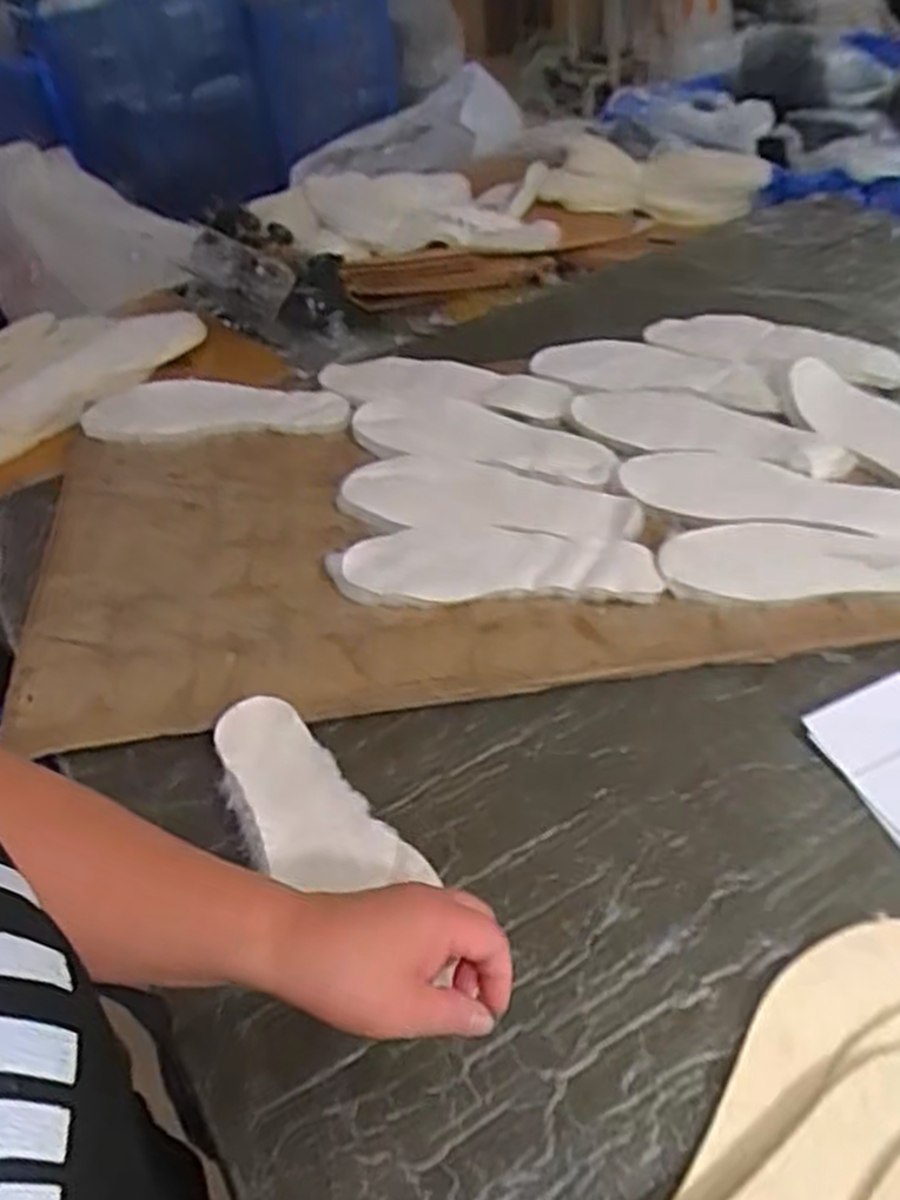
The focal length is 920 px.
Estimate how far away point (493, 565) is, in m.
0.78
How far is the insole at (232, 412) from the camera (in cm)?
96.5
